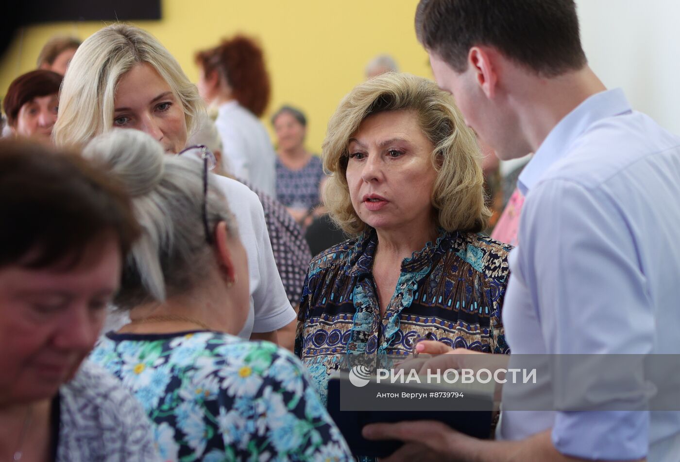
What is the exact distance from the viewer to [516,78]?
138cm

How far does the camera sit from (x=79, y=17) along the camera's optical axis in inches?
297

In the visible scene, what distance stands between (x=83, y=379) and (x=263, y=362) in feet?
0.94

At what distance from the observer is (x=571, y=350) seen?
123 cm

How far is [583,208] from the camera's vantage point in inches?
47.8

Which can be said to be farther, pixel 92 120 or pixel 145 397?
pixel 92 120

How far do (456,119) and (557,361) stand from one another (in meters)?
1.31

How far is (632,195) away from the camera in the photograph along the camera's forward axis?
1.26 metres

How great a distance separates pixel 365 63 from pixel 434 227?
19.2ft

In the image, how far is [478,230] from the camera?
7.79 ft

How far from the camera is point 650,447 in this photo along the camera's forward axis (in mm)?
1414

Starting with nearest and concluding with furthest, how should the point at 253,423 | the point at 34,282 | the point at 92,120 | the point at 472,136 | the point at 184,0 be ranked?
the point at 34,282 → the point at 253,423 → the point at 92,120 → the point at 472,136 → the point at 184,0

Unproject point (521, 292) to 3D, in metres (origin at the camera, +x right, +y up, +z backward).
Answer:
(0.34, -0.12, -1.35)

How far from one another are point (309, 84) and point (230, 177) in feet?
16.5

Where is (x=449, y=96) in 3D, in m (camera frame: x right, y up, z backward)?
(0.38, 0.46, -2.46)

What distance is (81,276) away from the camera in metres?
0.94

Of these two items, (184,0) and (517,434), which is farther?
(184,0)

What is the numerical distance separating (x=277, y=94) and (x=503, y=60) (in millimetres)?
6858

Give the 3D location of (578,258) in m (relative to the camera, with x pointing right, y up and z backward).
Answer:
(0.40, -0.05, -1.20)

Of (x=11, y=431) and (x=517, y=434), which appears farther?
(x=517, y=434)

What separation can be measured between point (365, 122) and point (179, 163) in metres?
1.15

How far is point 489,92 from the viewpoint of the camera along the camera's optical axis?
55.1 inches

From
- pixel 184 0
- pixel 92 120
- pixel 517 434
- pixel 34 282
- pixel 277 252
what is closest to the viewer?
pixel 34 282
